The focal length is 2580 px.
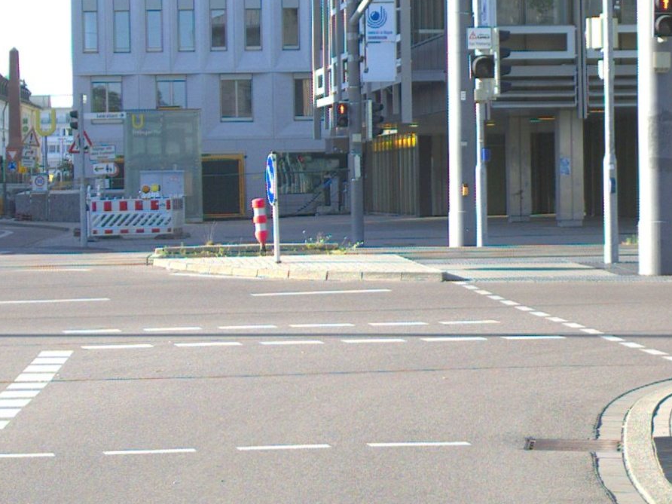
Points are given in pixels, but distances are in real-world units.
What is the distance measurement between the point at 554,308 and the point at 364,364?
5.99 meters

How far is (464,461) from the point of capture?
1307 centimetres

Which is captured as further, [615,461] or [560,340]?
[560,340]

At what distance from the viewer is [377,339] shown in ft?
69.5

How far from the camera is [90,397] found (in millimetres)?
16464

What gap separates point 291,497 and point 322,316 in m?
12.5

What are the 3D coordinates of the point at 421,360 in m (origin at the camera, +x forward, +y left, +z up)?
(19.28, -0.64, -0.80)

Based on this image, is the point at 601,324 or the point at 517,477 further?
the point at 601,324

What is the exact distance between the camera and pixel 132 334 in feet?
72.5

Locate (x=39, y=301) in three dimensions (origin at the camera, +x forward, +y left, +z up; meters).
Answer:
(26.14, 3.00, -0.50)

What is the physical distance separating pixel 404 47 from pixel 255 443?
53.6 metres

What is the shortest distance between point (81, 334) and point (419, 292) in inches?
221

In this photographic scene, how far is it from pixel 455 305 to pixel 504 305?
51cm

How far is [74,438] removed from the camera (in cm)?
1402

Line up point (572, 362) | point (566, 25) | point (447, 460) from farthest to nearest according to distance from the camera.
point (566, 25), point (572, 362), point (447, 460)

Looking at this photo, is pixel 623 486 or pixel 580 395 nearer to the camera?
pixel 623 486

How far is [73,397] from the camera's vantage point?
648 inches

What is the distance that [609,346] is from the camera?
806 inches

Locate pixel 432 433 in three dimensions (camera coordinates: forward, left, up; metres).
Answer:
(14.21, -0.53, -0.99)

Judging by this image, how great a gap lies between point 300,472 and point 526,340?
29.5 ft

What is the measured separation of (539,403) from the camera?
15853mm

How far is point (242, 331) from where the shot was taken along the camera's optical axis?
22.1 meters

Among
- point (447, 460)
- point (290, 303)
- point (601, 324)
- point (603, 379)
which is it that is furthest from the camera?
point (290, 303)
